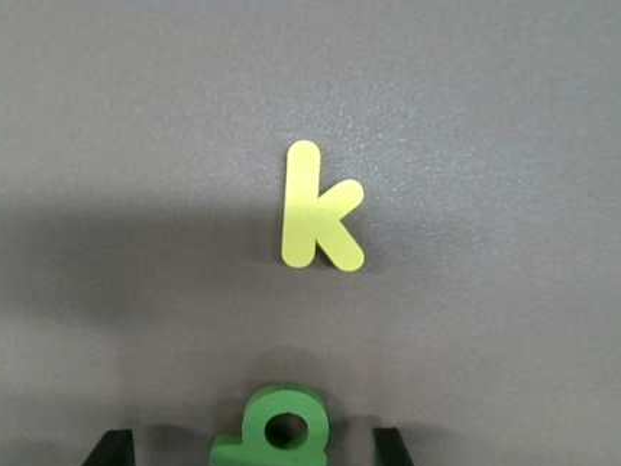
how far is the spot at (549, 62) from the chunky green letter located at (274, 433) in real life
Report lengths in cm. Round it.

13 cm

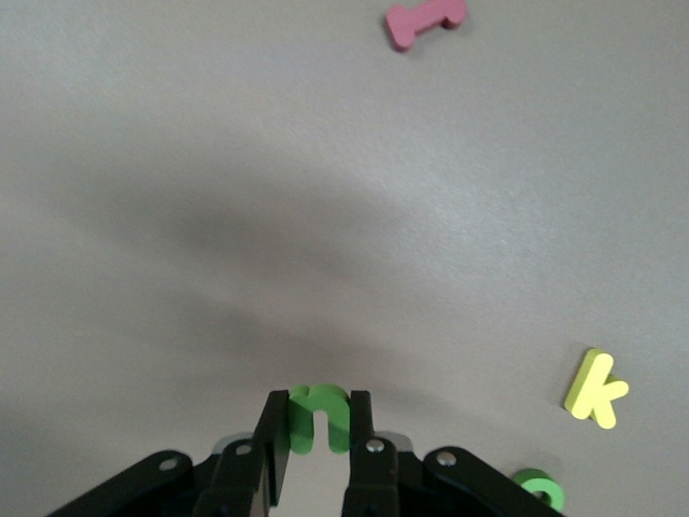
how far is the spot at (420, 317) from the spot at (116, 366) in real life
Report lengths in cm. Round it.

15 cm

